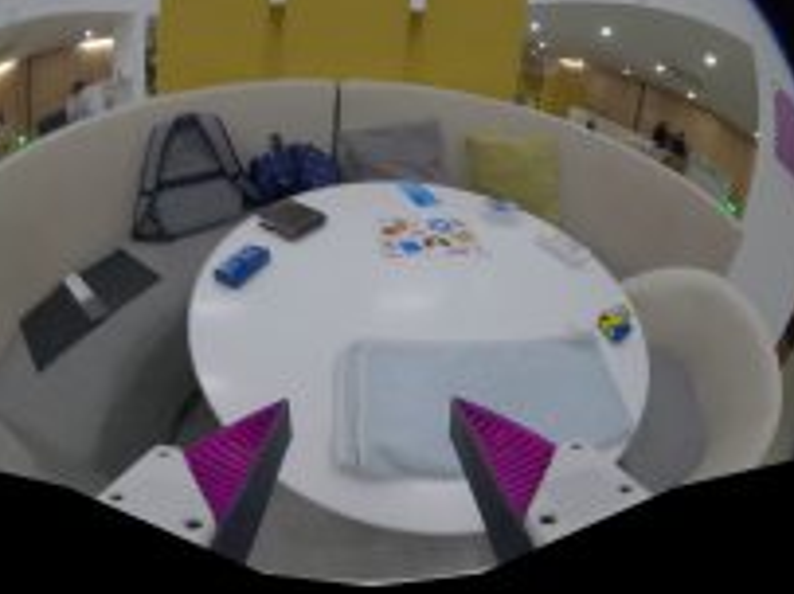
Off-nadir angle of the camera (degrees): 51 deg
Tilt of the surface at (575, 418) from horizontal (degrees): 1 deg
